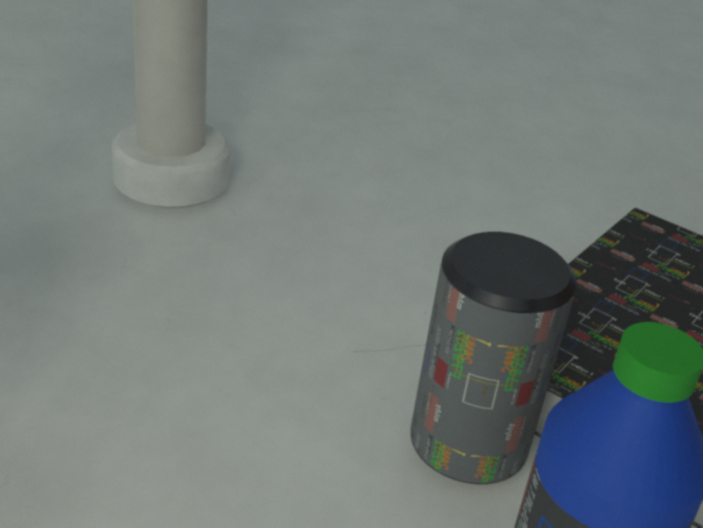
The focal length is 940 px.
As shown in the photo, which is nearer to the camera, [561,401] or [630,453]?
[630,453]

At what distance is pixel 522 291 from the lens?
0.439m

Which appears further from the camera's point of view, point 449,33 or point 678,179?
point 449,33

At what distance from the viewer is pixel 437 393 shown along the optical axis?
47.9 centimetres

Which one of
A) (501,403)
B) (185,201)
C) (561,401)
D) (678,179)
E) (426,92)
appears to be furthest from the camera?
(426,92)

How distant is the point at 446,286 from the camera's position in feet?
1.477

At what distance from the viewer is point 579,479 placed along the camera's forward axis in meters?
0.352

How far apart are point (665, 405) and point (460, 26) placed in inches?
31.86

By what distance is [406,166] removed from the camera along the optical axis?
789 millimetres

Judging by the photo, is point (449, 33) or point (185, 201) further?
point (449, 33)

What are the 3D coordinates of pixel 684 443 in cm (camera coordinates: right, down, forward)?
(12.3, 6.6, 34.7)

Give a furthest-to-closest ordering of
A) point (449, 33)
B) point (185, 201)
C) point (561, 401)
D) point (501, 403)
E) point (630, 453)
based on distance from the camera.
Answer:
point (449, 33)
point (185, 201)
point (501, 403)
point (561, 401)
point (630, 453)

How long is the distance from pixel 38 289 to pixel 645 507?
0.408 m

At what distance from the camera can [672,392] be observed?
1.102 ft

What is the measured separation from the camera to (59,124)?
0.789 metres

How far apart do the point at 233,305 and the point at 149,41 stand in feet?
0.628

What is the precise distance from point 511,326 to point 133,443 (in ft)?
0.692

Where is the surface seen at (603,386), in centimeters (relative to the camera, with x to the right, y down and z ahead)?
(9.5, 4.6, 35.7)

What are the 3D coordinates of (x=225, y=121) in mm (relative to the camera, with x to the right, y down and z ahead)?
(-110, -124, 824)

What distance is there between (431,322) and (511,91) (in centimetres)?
52.5

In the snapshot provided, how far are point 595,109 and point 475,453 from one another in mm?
538

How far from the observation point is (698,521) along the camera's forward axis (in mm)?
492

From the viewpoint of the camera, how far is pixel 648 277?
2.040 feet
